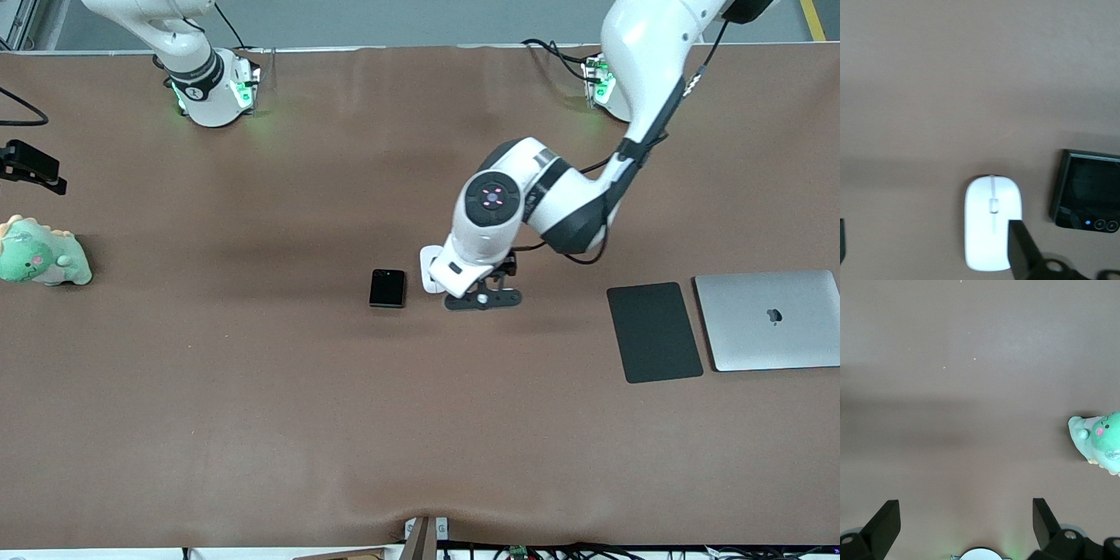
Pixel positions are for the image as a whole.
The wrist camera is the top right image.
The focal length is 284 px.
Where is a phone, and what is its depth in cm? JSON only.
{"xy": [1094, 189], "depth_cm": 28.9}
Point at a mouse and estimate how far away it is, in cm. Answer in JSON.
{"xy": [993, 231], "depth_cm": 28.7}
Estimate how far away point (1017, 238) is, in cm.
13.3
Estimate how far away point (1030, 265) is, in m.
0.12
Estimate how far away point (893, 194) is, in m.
0.31
